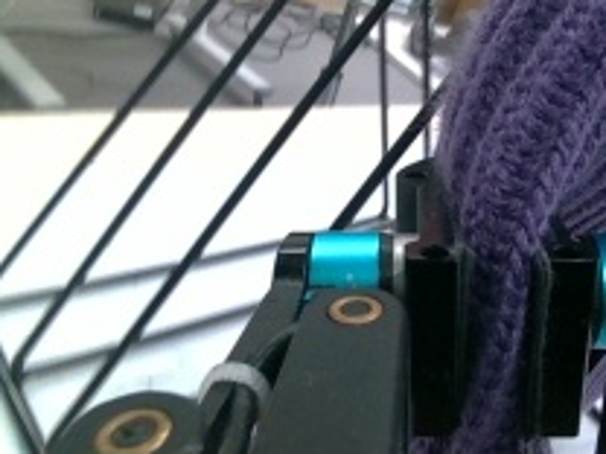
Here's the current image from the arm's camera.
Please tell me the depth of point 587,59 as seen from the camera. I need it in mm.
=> 67
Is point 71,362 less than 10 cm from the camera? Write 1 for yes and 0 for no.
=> 0
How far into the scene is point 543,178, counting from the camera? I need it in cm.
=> 7.4
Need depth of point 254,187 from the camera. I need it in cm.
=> 33.7
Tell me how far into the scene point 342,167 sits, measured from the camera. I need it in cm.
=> 38.0
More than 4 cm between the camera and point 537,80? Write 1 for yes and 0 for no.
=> 1
